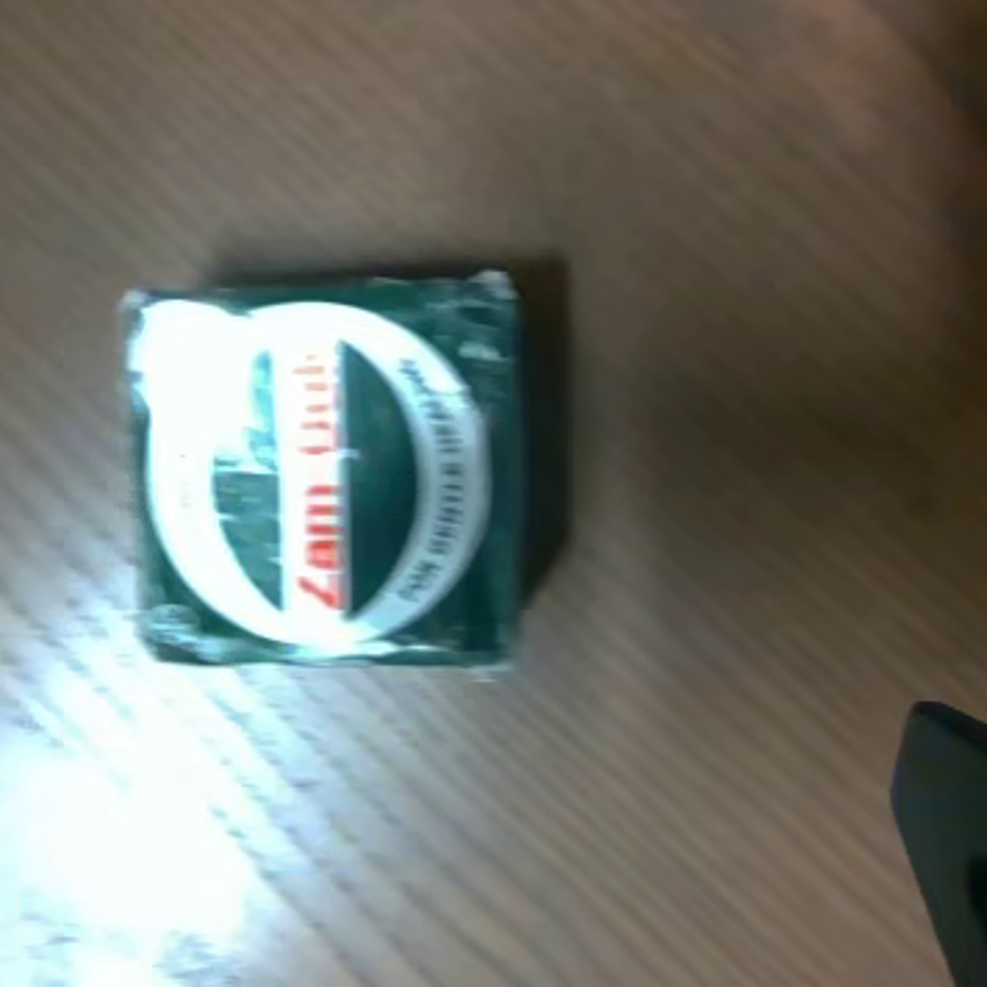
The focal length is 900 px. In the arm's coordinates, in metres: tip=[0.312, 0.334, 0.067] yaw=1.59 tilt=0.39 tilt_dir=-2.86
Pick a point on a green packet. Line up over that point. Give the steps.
Green packet: at (322, 395)
Where the gripper would land: (444, 685)
Error right in the picture ~ -0.019 m
Error up in the picture ~ 0.046 m
Picture right, in the arm's axes = (cos(yaw), sin(yaw)) = (cos(1.59), sin(1.59)) = (-0.019, 1.000)
Picture up, in the arm's axes = (-sin(yaw), cos(yaw)) = (-1.000, -0.019)
Move = error right * picture right + error up * picture up = -0.019 * (-0.019, 1.000) + 0.046 * (-1.000, -0.019) = (-0.046, -0.020) m
Goal = tip + move = (0.312, 0.334) + (-0.046, -0.020) = (0.266, 0.314) m
Length of the move = sqrt((-0.046)**2 + (-0.020)**2) = 0.050 m
Lined up before the move (within 0.02 m)? 0.050 >= 0.02, so no
